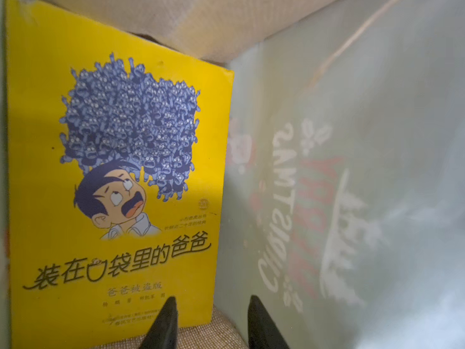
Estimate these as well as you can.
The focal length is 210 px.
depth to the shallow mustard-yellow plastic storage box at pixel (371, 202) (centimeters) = No shallow mustard-yellow plastic storage box visible.
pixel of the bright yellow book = (113, 193)
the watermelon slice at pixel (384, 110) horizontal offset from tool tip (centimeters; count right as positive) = No watermelon slice in this image.
